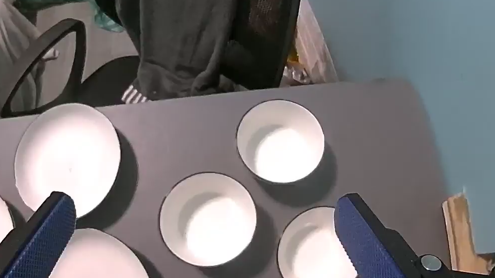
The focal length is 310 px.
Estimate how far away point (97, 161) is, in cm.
38.7
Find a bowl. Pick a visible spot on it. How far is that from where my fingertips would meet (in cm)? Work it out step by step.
Where the fingertips would meet: at (209, 193), depth ≈ 12.9 cm
Bowl: at (208, 218), depth ≈ 35.3 cm
Forward = object depth - fingertip depth = 35.3 - 12.9 = 22.4 cm
Right of the fingertips ≈ 0.2 cm
Down from the fingertips ≈ 9.4 cm
Distance = √(forward² + right² + down²) = √(22.4² + 0.2² + 9.4²) = 24.3 cm
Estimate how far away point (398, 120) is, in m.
0.402
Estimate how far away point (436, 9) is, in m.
0.389
